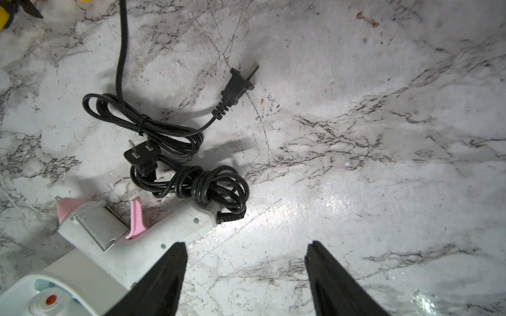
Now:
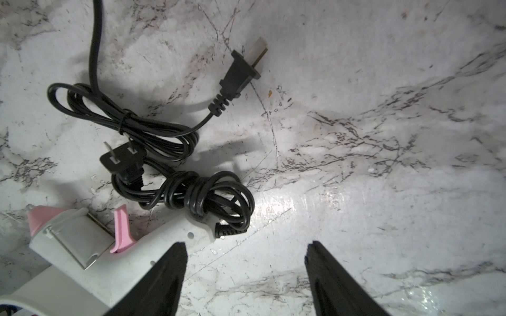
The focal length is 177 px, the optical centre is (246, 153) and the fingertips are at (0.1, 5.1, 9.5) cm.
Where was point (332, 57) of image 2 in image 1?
[311, 72]
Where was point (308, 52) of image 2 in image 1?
[292, 68]
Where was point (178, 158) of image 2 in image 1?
[186, 154]
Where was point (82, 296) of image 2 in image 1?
[101, 275]
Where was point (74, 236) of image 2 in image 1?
[95, 223]
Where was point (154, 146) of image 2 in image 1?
[167, 144]
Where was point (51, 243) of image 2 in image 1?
[76, 228]
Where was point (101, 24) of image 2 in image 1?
[126, 46]
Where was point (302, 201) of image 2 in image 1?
[291, 191]
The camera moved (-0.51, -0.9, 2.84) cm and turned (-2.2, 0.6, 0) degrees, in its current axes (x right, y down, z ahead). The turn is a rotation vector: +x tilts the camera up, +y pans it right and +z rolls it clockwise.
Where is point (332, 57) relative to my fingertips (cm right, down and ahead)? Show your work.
Same point in image 1: (311, 72)
Lens distortion: small
With the camera's turn undone = (311, 72) rotated by (2.2, -0.6, 0) degrees = (310, 64)
Shift in x = 310 - 332 = -22 px
Pixels from centre = 310 - 246 = 64 px
Depth = (focal length * move right - pixels from centre * move ahead) / shift = (177 * (-0.51) - 64 * 2.84) / (-22) = (-90.27 - 181.76) / (-22) = -272.03 / (-22) = 12.4 cm
Right of the camera ~ 6.0 cm
Down from the camera ~ -6.3 cm
From the fingertips = (right, down, depth) - fingertips = (6.0, -6.3, 12.4) - (0.1, 5.1, 9.5) = (5.9, -11.4, 2.9) cm
Would closing now pinch that exact spot? no
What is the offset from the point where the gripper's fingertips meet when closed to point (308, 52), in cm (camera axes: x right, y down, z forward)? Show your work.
Same point in image 1: (292, 68)
Lens distortion: small
With the camera's turn undone = (292, 68) rotated by (2.2, -0.6, 0) degrees = (291, 60)
Shift in x = 291 - 308 = -17 px
Pixels from centre = 291 - 246 = 45 px
Depth = (focal length * move right - pixels from centre * move ahead) / shift = (177 * (-0.51) - 45 * 2.84) / (-17) = (-90.27 - 127.8) / (-17) = -218.07 / (-17) = 12.8 cm
Right of the camera ~ 4.5 cm
Down from the camera ~ -6.8 cm
From the fingertips = (right, down, depth) - fingertips = (4.5, -6.8, 12.8) - (0.1, 5.1, 9.5) = (4.4, -11.9, 3.3) cm
Would closing now pinch that exact spot? no
